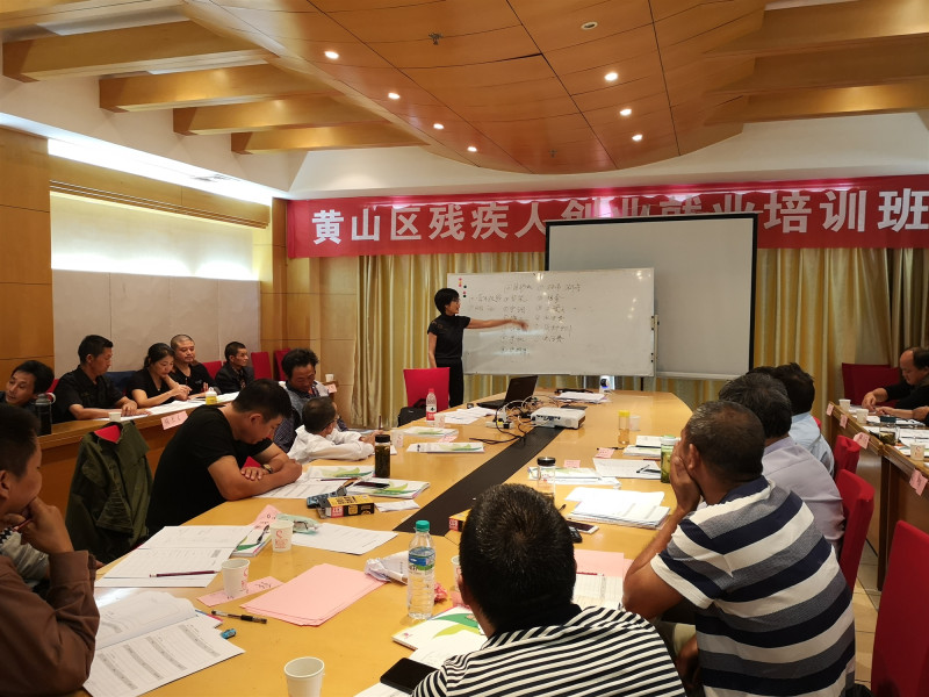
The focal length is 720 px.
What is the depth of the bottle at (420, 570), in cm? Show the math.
Edge pixels: (421, 520), (420, 619)
True size ≈ 23.9 cm
Size in pixels = √((421 − 420)² + (619 − 520)²) = 99 px
Depth = focal length × true size ÷ size in pixels = 720 × 23.9 ÷ 99 = 173.8 cm
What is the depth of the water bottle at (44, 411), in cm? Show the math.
Edge pixels: (43, 393), (43, 435)
True size ≈ 22.7 cm
Size in pixels = 435 − 393 = 42 px
Depth = focal length × true size ÷ size in pixels = 720 × 22.7 ÷ 42 = 389.1 cm
